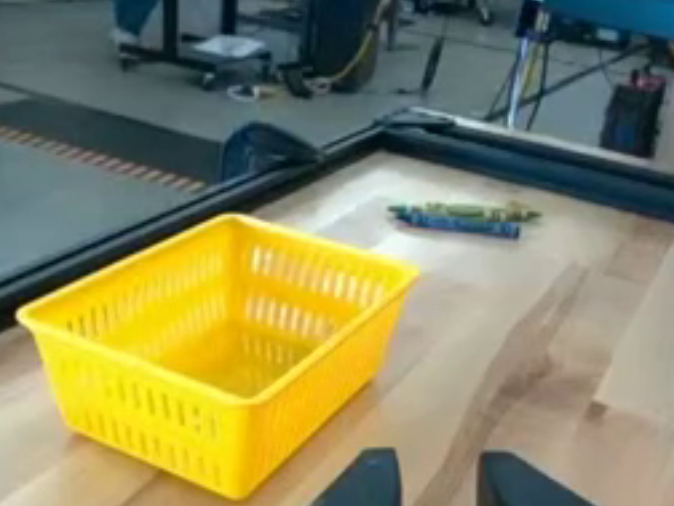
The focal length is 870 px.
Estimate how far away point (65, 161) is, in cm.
317.4
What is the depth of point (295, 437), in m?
0.359
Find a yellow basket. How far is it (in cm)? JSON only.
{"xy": [209, 344], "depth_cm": 44.0}
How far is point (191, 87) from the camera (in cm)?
428.3
